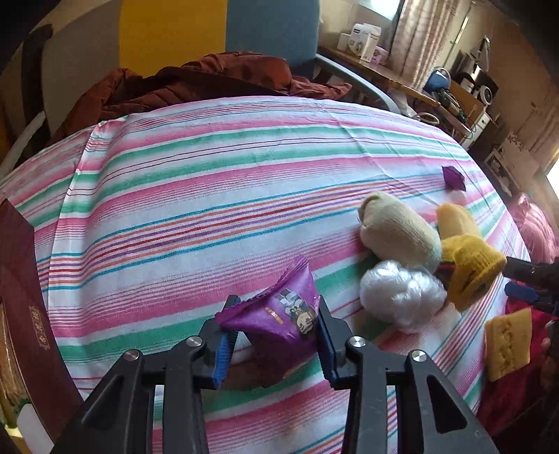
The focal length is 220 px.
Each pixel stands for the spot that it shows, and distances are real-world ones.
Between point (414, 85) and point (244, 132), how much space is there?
1.338 meters

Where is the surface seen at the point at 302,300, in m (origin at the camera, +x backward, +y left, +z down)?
(-0.098, -0.013, 0.026)

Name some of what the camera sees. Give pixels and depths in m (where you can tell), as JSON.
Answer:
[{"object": "dark red book", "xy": [21, 307]}, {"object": "purple snack packet", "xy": [280, 321], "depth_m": 0.089}, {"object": "striped table", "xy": [210, 182], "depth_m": 0.172}, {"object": "white fluffy ball", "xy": [402, 297], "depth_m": 0.117}, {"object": "cream plush toy", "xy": [400, 231], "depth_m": 0.134}]

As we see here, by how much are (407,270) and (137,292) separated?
0.593 feet

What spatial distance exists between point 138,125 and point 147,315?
0.239 metres

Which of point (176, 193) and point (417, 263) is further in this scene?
point (176, 193)

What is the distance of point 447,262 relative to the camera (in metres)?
0.135

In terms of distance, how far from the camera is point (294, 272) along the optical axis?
10.6cm

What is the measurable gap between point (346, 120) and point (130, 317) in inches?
14.13

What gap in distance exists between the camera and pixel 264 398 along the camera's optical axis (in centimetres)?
10.0

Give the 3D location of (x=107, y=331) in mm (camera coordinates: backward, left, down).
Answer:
(-99, 109, 57)

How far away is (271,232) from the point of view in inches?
6.22

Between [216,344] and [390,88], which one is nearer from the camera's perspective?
[216,344]

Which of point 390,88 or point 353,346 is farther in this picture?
point 390,88

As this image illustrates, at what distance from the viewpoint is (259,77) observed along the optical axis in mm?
328

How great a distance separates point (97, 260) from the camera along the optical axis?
0.121 meters

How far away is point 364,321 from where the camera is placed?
5.29 inches

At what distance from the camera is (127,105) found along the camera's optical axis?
0.843 ft
